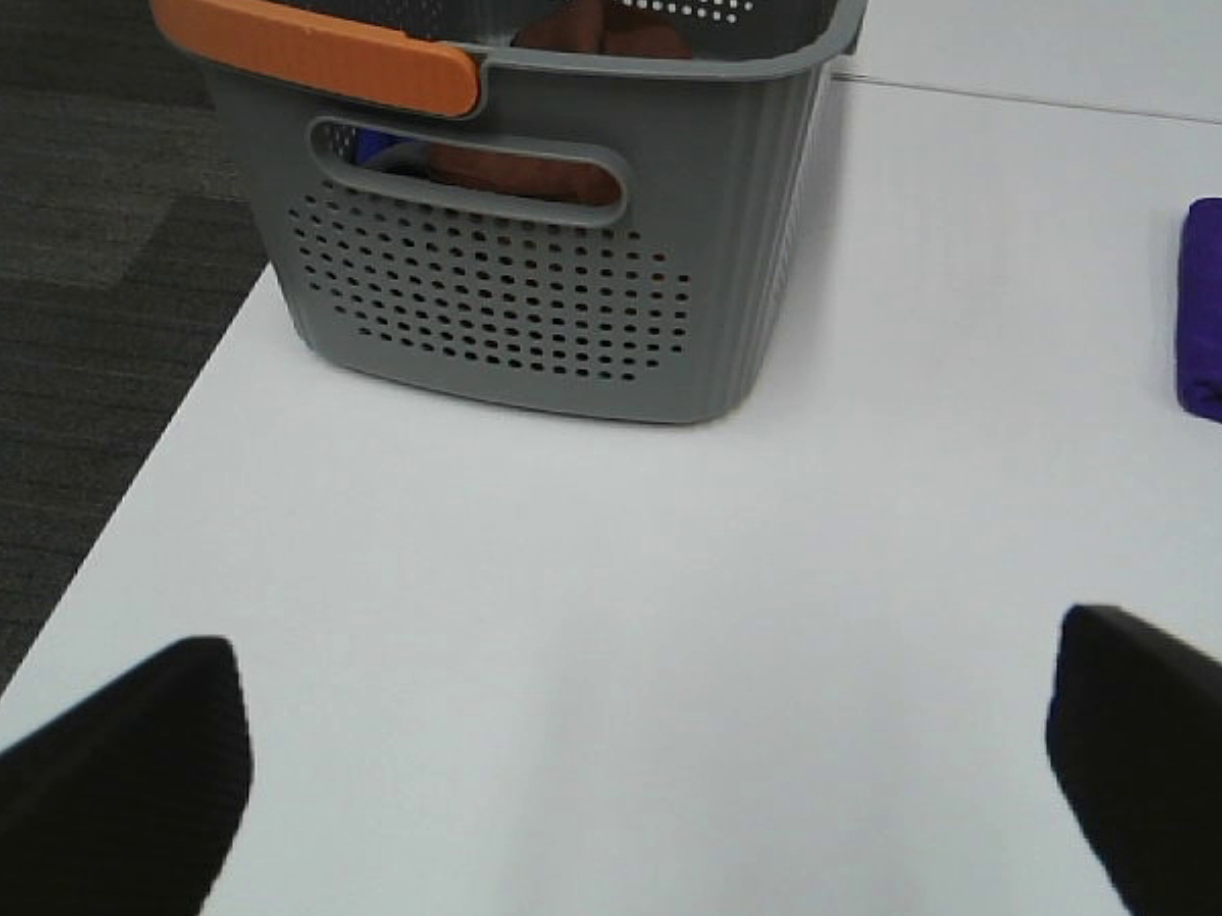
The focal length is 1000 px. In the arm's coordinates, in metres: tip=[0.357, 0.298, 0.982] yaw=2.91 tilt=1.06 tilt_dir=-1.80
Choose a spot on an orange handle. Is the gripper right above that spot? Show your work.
Orange handle: at (315, 41)
Where the gripper would land: below the image
Offset right in the image ≈ -0.102 m
Offset up in the image ≈ 0.253 m
Image right, in the arm's axes = (cos(yaw), sin(yaw)) = (cos(2.91), sin(2.91)) = (-0.973, 0.230)
Image up, in the arm's axes = (-sin(yaw), cos(yaw)) = (-0.230, -0.973)
Move = offset right * image right + offset up * image up = -0.102 * (-0.973, 0.230) + 0.253 * (-0.230, -0.973) = (0.041, -0.270) m
Goal = tip + move = (0.357, 0.298) + (0.041, -0.270) = (0.398, 0.028) m
Length of the move = sqrt(0.041^2 + (-0.270)^2) = 0.273 m
Lined up (within 0.02 m)? 0.273 >= 0.02, so no
